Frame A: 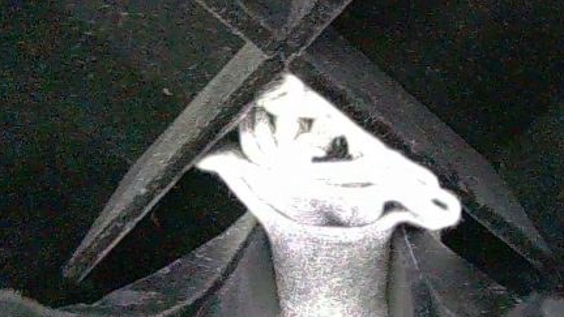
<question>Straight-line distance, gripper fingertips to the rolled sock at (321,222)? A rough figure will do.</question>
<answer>4 cm</answer>
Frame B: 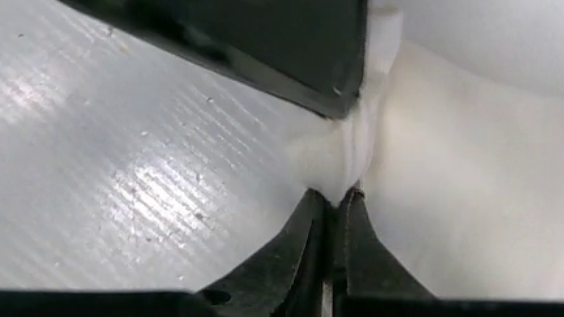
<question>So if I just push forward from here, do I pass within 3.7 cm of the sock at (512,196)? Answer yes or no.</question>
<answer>no</answer>
